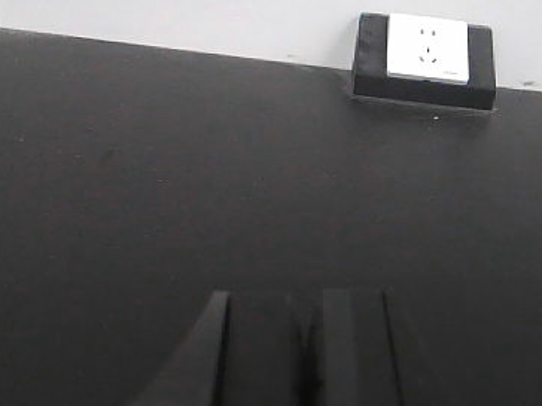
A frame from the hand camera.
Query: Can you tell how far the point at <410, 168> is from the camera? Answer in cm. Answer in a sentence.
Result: The camera is separated from the point at <410, 168> by 60.8 centimetres.
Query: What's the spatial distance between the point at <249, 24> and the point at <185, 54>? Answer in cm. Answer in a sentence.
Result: The point at <249, 24> and the point at <185, 54> sit about 8.0 centimetres from each other.
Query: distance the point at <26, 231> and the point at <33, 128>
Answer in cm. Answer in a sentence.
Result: The real-world distance between the point at <26, 231> and the point at <33, 128> is approximately 16.5 centimetres.
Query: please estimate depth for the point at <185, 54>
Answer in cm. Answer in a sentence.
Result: The camera sees the point at <185, 54> at a depth of 82.3 centimetres.
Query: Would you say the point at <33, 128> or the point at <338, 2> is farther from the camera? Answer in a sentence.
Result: Of the point at <33, 128> and the point at <338, 2>, the more remote from the camera is the point at <338, 2>.
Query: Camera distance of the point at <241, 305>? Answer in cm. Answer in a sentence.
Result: The distance between the camera and the point at <241, 305> comes out to 11.3 centimetres.
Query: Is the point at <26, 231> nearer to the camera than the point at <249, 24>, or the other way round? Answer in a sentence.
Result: Of the two, the point at <249, 24> and the point at <26, 231>, the one nearest the camera is the point at <26, 231>.
